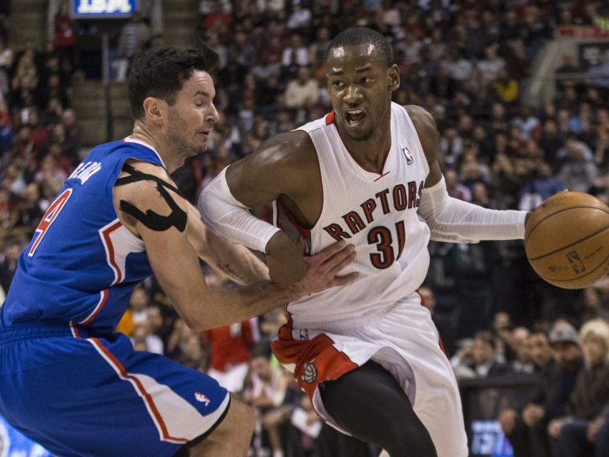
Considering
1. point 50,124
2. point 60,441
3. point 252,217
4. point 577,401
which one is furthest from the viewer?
point 50,124

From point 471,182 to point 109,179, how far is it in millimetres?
7260

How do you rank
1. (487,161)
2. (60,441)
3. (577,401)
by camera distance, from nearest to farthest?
1. (60,441)
2. (577,401)
3. (487,161)

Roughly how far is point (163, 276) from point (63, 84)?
1177cm

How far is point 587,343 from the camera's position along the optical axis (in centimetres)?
637

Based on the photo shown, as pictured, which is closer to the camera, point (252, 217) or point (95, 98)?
point (252, 217)

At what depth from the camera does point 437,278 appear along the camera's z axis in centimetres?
909

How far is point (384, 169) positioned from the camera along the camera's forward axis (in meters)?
3.69

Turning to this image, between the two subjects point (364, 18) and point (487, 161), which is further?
point (364, 18)

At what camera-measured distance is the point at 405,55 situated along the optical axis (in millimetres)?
13072

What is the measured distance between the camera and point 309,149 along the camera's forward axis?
362 centimetres

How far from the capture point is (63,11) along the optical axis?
48.5 feet

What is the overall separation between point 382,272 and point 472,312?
544 cm

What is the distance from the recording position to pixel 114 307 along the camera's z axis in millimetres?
3133

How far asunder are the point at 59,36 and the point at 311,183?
39.2 feet

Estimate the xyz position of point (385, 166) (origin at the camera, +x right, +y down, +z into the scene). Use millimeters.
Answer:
(315, -244, 3691)

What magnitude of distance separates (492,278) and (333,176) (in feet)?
18.8

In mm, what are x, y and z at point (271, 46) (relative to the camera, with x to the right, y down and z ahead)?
(-479, -2659, 13738)

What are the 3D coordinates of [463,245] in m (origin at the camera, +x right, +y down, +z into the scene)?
(1.54, 0.17, 9.12)

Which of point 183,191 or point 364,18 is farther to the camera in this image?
point 364,18

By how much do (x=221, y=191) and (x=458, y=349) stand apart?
5.10m

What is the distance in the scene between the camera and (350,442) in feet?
16.5

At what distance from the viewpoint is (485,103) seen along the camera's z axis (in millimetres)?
11965
